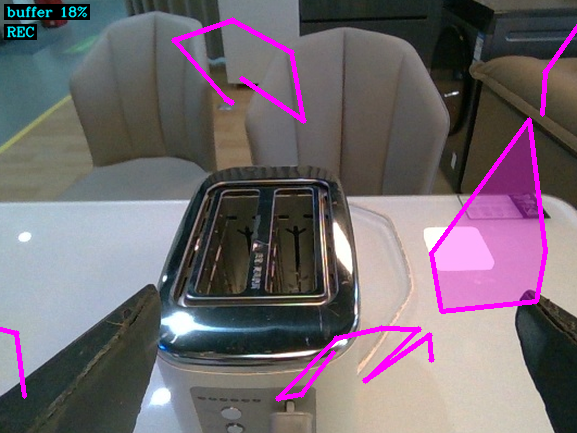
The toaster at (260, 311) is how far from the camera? around 0.295 m
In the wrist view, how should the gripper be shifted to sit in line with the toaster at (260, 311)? left 0.037 m, then down 0.140 m
